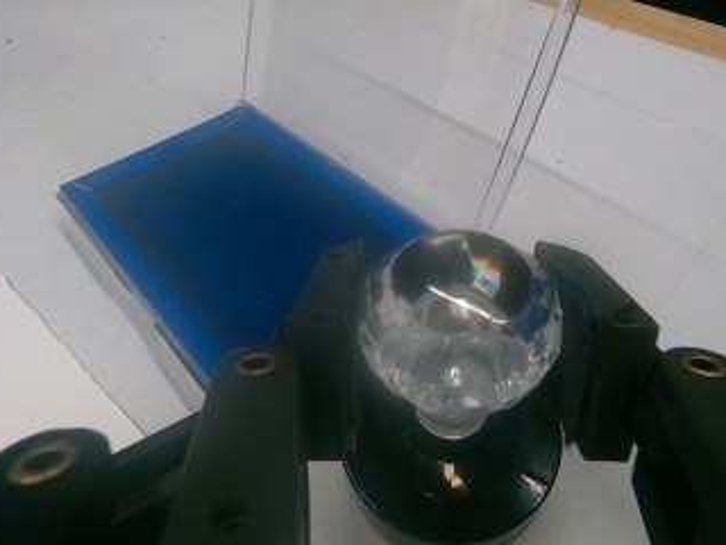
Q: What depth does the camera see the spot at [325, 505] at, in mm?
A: 126 mm.
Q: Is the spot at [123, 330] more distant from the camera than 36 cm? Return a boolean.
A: False
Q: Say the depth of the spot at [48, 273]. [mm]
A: 191 mm.
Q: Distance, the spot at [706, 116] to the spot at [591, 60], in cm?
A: 7.4 cm.
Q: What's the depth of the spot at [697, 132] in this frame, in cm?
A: 21.6 cm.
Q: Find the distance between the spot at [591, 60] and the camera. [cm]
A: 26.8 cm.
